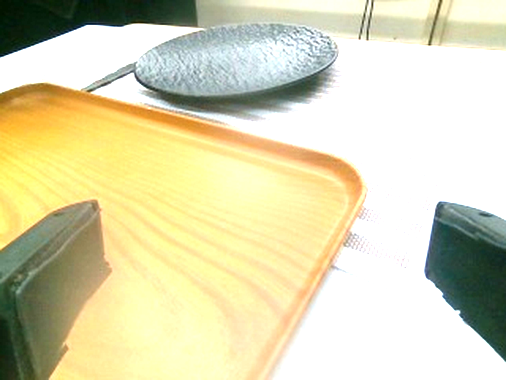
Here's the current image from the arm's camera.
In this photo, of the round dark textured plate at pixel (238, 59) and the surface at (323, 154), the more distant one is the round dark textured plate at pixel (238, 59).
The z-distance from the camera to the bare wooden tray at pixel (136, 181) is 22.6 cm.
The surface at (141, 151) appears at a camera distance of 25.4 cm.
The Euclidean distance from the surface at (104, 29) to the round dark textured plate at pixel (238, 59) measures 33.3 cm.
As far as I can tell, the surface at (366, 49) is 39.0 cm from the camera.
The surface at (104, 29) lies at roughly 56.7 cm from the camera.
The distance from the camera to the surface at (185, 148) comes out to 25.3 cm.
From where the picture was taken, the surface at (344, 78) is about 33.4 cm away.
